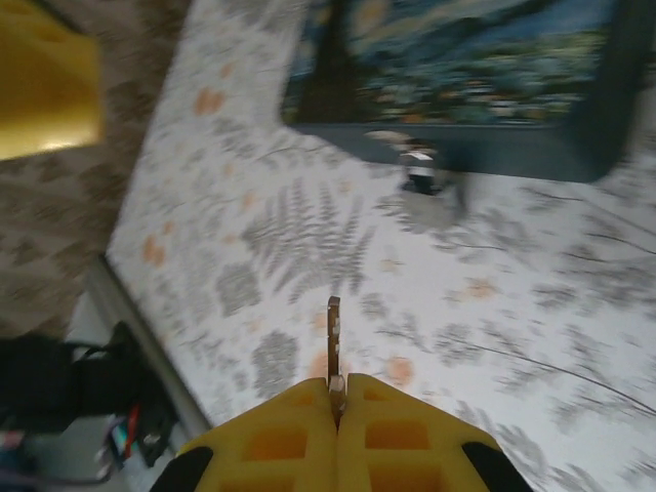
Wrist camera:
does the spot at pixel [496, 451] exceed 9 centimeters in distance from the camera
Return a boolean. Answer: False
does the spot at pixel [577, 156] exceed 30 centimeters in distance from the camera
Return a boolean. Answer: False
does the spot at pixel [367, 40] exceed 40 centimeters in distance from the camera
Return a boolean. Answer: False
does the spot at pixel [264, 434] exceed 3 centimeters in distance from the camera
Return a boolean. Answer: True
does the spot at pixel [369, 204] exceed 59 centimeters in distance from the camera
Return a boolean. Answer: False
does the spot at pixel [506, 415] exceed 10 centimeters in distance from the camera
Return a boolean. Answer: True
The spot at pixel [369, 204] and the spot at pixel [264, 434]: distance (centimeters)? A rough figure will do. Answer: 22 centimeters
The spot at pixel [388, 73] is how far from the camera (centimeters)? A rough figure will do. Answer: 19 centimeters
